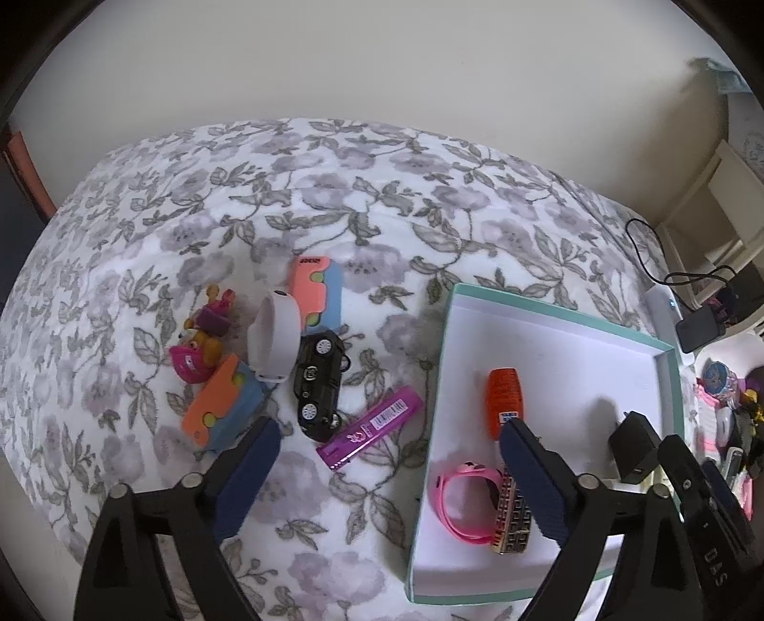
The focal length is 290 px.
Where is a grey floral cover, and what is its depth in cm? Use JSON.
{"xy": [415, 212], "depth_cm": 28.4}
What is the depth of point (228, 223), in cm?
26.5
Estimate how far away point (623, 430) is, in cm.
18.4
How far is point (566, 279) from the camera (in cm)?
26.7
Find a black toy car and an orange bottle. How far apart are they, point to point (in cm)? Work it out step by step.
Black toy car: pixel (322, 361), depth ~ 18.4 cm
Orange bottle: pixel (502, 389), depth ~ 19.5 cm
Gap in the image plane ~ 12.5 cm
Depth gap = 19.5 - 18.4 = 1.1 cm
Total distance = sqrt(gap in the image plane**2 + depth gap**2) = sqrt(12.5**2 + 1.1**2) = 12.5 cm
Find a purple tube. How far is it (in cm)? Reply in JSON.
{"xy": [391, 412], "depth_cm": 19.4}
